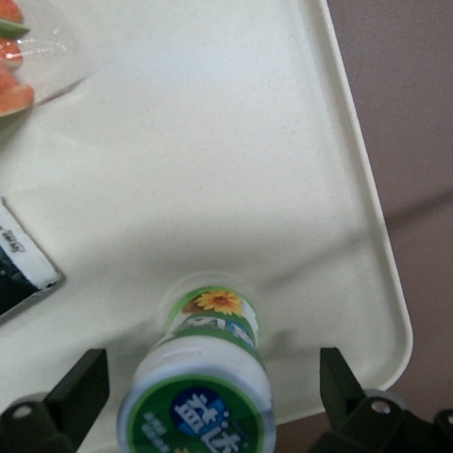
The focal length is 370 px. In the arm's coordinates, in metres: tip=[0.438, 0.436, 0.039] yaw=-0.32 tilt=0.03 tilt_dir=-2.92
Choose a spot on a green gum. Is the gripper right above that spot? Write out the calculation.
Green gum: at (201, 402)
Going straight down, the gripper lands at: (217, 351)
Gap right in the image ≈ -0.002 m
Gap up in the image ≈ 0.003 m
Image right, in the arm's axes = (cos(yaw), sin(yaw)) = (cos(-0.32), sin(-0.32)) = (0.949, -0.315)
Image up, in the arm's axes = (-sin(yaw), cos(yaw)) = (0.315, 0.949)
Move = gap right * image right + gap up * image up = -0.002 * (0.949, -0.315) + 0.003 * (0.315, 0.949) = (-0.001, 0.003) m
New position = tip + move = (0.438, 0.436) + (-0.001, 0.003) = (0.437, 0.439) m
Distance to move = sqrt((-0.001)^2 + 0.003^2) = 0.003 m
Lined up (within 0.02 m)? 0.003 < 0.02, so yes
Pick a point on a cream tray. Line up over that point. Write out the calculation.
Cream tray: at (216, 141)
Going straight down, the gripper lands at: (217, 351)
Gap right in the image ≈ -0.002 m
Gap up in the image ≈ 0.092 m
Image right, in the arm's axes = (cos(yaw), sin(yaw)) = (cos(-0.32), sin(-0.32)) = (0.949, -0.315)
Image up, in the arm's axes = (-sin(yaw), cos(yaw)) = (0.315, 0.949)
Move = gap right * image right + gap up * image up = -0.002 * (0.949, -0.315) + 0.092 * (0.315, 0.949) = (0.027, 0.088) m
New position = tip + move = (0.438, 0.436) + (0.027, 0.088) = (0.465, 0.524) m
Distance to move = sqrt(0.027^2 + 0.088^2) = 0.092 m
Lined up before moving (within 0.02 m)? 0.092 >= 0.02, so no
